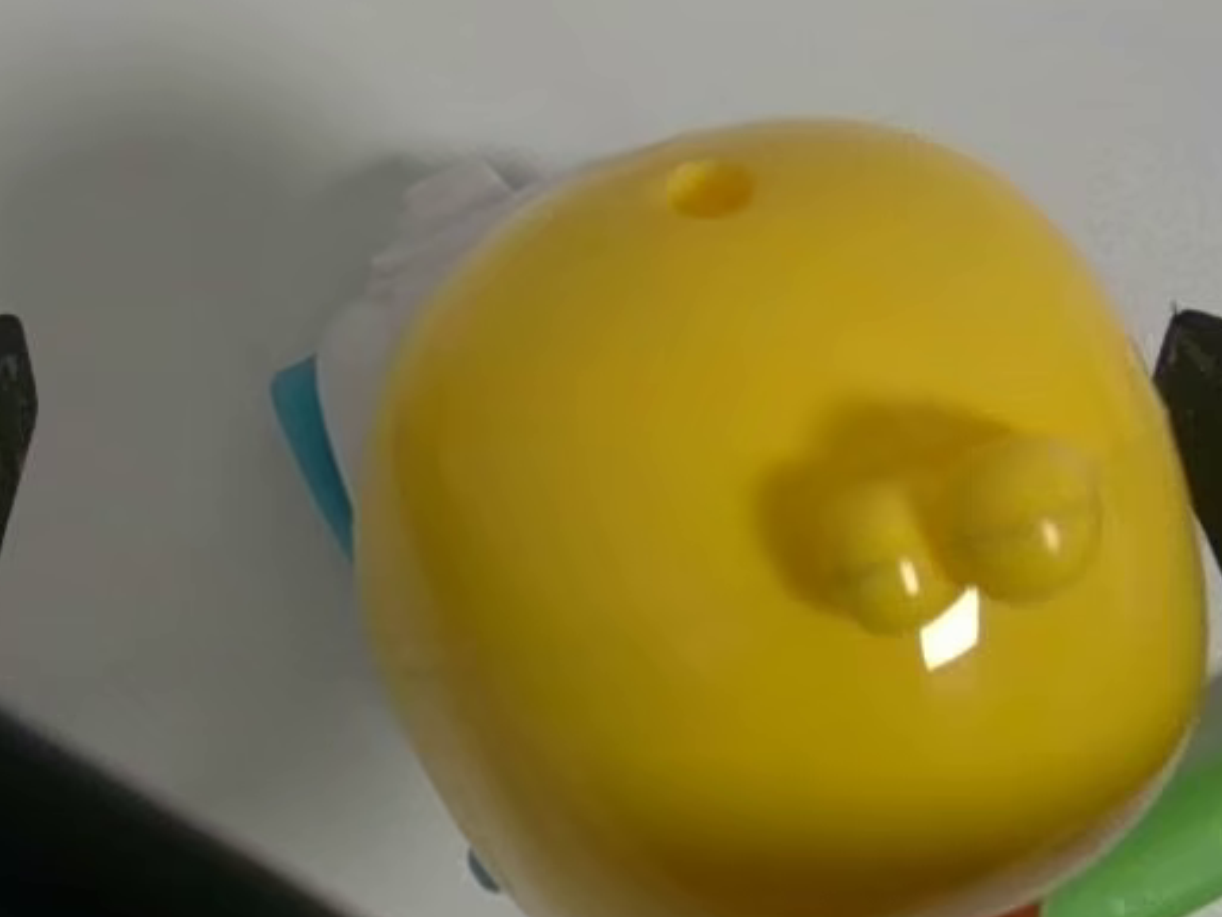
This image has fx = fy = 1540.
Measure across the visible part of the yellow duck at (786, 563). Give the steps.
Physical size ≈ 4.8 cm
Edges: (425, 308), (1137, 811)
Size in pixels = √((1137 - 425)² + (811 - 308)²) = 872 px
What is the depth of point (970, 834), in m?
0.077
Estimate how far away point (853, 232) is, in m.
0.079
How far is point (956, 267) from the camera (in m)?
0.078
